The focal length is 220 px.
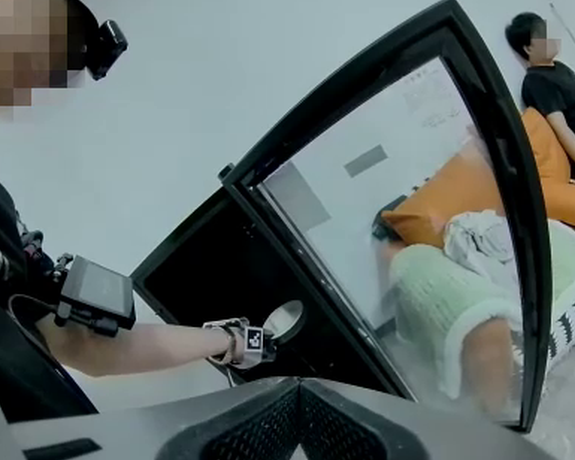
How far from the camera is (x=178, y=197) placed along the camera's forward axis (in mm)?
898

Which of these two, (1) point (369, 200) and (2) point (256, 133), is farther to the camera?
(2) point (256, 133)

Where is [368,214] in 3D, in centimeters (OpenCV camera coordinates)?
(11.6, -2.5, 31.7)

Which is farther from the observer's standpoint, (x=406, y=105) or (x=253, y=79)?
(x=253, y=79)

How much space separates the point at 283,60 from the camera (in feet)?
2.81

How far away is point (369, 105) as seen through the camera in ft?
0.79

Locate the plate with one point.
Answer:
(286, 320)

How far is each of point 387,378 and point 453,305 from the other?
0.737 feet

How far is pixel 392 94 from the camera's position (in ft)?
0.73

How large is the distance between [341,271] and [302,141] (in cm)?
22.5

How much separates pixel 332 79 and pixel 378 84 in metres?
0.05

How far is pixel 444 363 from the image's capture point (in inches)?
15.75

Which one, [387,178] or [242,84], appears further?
[242,84]

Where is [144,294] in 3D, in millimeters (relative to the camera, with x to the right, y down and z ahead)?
(-330, 137, 453)

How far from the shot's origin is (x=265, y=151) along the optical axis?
30.0 centimetres

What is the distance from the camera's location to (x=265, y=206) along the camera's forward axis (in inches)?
14.21

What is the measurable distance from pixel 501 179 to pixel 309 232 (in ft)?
0.91

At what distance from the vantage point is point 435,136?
0.741ft
